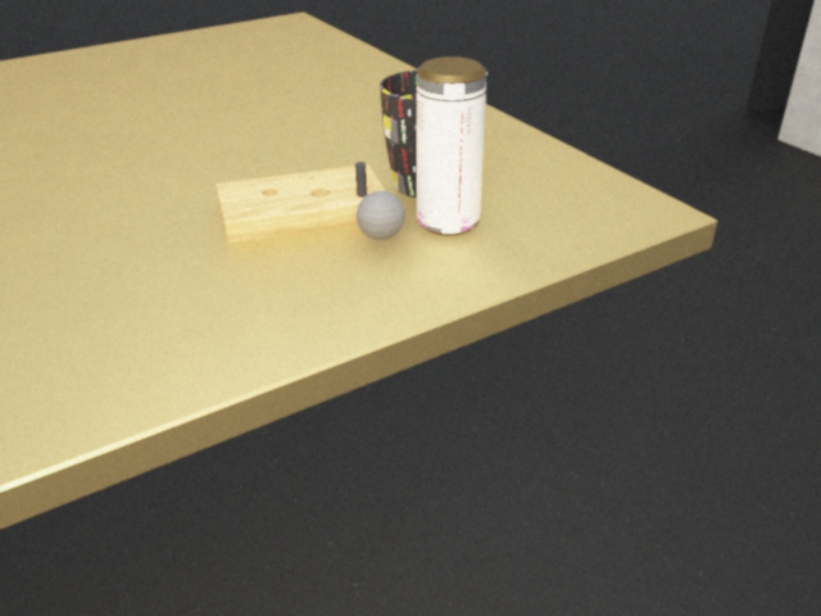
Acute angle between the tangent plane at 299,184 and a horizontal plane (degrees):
0°
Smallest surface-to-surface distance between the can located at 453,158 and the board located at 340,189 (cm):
2.3 cm
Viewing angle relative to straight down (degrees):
56°
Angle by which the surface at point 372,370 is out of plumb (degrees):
0°
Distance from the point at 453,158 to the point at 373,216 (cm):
7.7 cm
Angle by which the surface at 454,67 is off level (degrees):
0°
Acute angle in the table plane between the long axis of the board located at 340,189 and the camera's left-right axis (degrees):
17°
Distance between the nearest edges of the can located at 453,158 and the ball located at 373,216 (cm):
1.5 cm
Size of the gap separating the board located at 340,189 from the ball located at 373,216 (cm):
0.8 cm
